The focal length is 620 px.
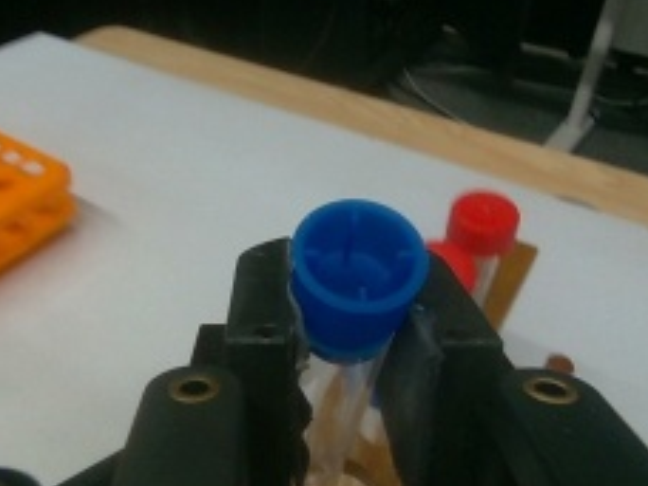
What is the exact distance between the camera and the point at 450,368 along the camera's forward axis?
7.6 cm

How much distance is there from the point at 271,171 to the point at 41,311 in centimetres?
18.8

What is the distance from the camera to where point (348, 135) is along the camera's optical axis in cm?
49.0

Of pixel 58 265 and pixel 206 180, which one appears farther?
pixel 206 180

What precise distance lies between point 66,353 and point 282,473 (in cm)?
26.2

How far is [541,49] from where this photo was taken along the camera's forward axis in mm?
2137

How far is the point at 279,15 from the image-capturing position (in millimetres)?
1619

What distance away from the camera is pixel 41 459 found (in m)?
0.26

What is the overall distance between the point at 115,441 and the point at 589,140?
67.32 inches

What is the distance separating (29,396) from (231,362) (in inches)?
10.11

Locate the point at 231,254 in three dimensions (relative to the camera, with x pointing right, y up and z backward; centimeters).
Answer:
(-5.7, -0.7, -37.4)

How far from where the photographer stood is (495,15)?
1760 millimetres

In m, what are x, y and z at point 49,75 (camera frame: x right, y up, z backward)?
(-0.258, 0.157, -0.564)

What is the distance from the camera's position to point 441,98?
6.350ft

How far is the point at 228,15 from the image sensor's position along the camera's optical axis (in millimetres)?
1654

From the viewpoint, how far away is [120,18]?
5.097 feet

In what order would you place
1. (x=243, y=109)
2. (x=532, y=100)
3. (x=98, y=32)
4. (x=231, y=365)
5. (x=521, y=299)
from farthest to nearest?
(x=532, y=100) → (x=98, y=32) → (x=243, y=109) → (x=521, y=299) → (x=231, y=365)

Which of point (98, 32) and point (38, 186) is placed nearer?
point (38, 186)

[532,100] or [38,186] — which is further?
[532,100]

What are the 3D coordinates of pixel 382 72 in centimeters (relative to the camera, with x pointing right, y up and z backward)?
(17.2, 51.5, -190.7)

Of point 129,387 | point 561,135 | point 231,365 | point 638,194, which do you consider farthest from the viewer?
point 561,135

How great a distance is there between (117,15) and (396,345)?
1.66 metres

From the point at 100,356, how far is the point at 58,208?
0.11 meters
